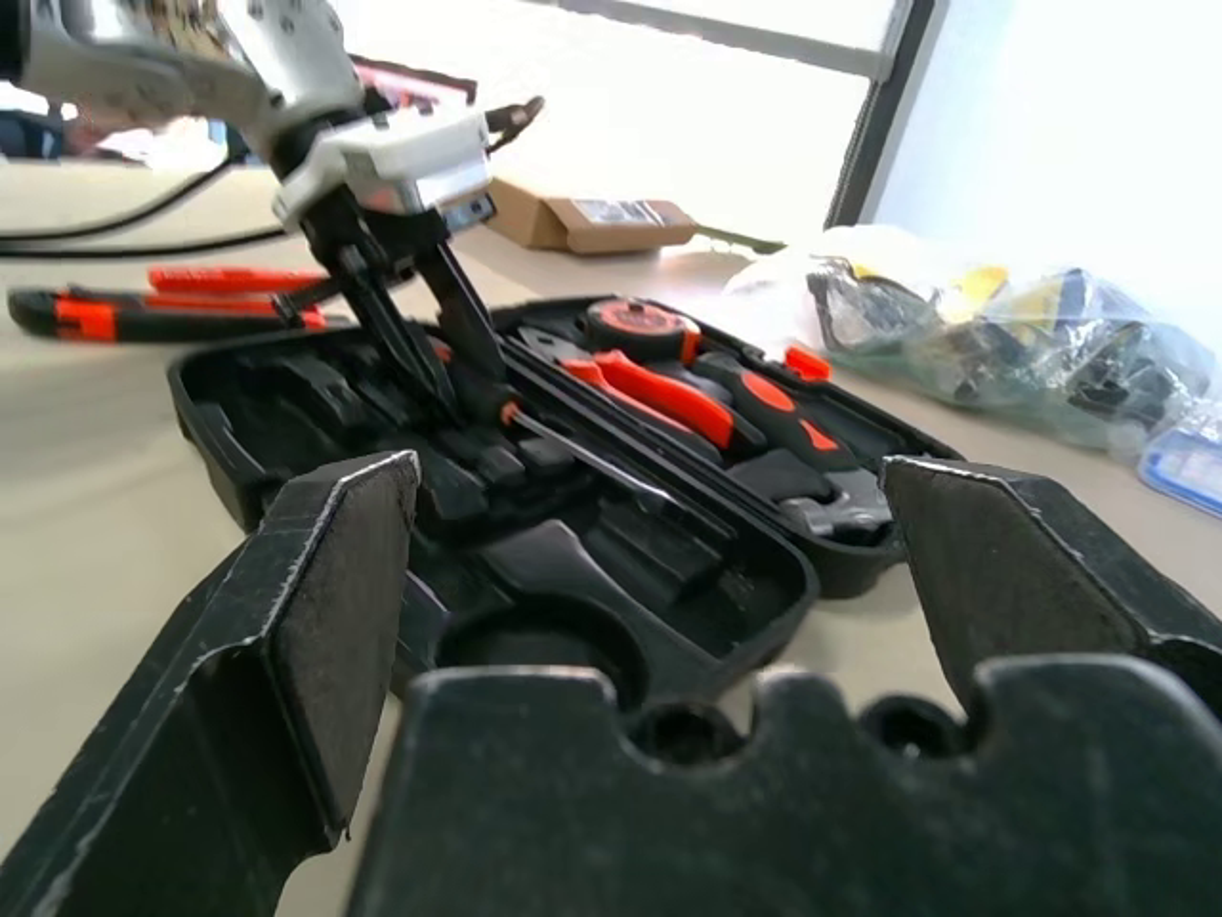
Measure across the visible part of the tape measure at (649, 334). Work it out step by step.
Physical span ~ 6.5 cm
Opposite edges: (587, 318), (697, 346)
Span in the image = sqrt((697 - 587)**2 + (346 - 318)**2) = 114 px
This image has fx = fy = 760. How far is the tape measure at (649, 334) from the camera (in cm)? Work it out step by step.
Distance = focal length * physical span / span in the image = 760 * 6.5 / 114 = 43.3 cm
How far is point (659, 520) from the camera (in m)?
0.292
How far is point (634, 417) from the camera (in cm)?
33.6
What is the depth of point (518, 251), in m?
0.649
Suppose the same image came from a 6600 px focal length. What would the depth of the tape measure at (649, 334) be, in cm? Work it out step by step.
Distance = focal length * physical span / span in the image = 6600 * 6.5 / 114 = 376.3 cm
